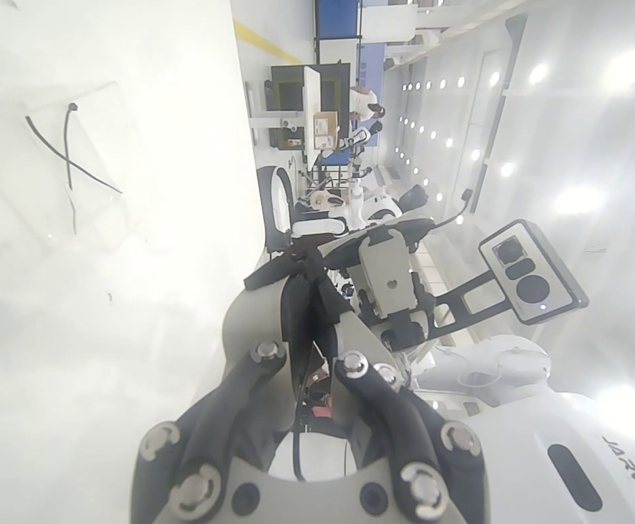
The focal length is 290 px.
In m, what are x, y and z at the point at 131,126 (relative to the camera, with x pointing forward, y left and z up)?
(0.313, 0.188, 0.134)

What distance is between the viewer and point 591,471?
30.9 centimetres

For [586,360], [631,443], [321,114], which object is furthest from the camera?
[586,360]

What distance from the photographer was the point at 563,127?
160.12 inches

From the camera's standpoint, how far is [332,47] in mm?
5053

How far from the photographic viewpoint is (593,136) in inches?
146.93

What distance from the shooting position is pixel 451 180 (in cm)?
614.4

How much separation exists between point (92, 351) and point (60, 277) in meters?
0.068

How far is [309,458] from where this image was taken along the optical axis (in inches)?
15.73

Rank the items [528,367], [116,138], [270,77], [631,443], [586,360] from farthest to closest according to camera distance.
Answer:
[586,360] > [270,77] > [528,367] > [631,443] > [116,138]

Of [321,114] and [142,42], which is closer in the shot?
[142,42]

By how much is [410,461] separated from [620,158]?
16.158 ft

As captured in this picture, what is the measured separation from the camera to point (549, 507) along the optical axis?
0.986 ft

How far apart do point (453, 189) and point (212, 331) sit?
6.489 m

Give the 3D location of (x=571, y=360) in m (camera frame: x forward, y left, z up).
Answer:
(3.808, -3.333, -1.312)

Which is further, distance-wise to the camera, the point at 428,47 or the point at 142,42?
the point at 428,47

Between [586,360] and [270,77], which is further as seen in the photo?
[586,360]

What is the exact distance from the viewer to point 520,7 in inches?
187.33

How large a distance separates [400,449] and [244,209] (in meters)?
0.628

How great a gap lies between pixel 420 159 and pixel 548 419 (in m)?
6.721

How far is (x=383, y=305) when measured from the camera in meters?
0.152

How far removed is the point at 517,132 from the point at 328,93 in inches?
142.36

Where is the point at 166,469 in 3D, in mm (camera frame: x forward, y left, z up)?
(65, 35, -48)
